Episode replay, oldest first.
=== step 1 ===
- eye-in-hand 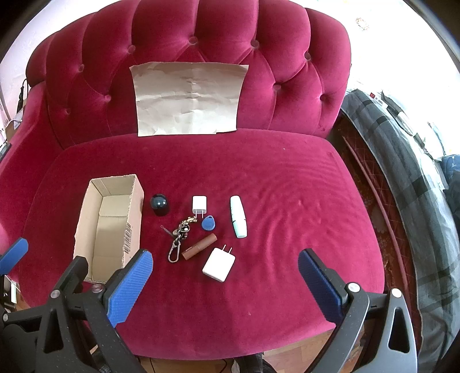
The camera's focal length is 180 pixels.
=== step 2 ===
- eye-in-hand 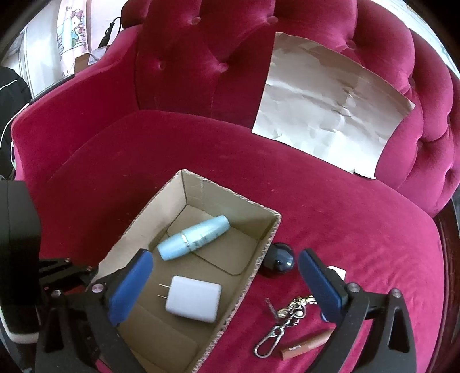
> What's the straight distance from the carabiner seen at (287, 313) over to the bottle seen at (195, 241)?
I'd say 13.8 cm.
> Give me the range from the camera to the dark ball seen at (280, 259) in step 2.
The dark ball seen at (280, 259) in step 2 sits about 17.2 cm away.
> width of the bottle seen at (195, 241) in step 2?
I'd put it at 2.6 cm.
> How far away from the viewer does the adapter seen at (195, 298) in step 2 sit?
Close to 15.0 cm.
